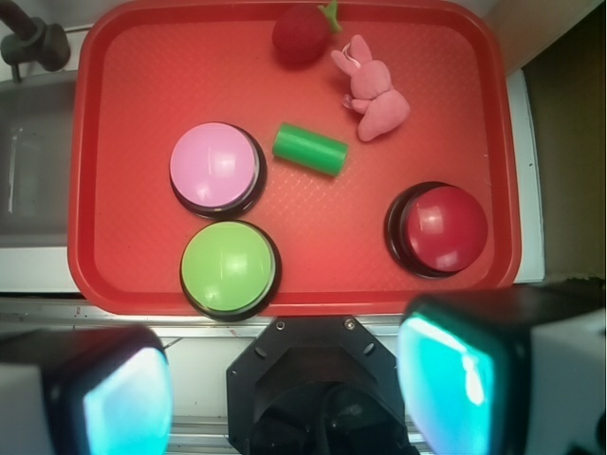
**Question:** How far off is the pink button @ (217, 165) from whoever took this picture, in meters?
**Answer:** 0.252 m.

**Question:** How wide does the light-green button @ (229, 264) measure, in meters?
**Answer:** 0.077 m.

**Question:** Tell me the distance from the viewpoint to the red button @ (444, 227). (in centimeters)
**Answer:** 24.3 cm.

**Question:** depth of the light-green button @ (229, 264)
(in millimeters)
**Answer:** 244 mm.

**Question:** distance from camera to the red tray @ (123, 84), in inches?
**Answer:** 11.3 in.

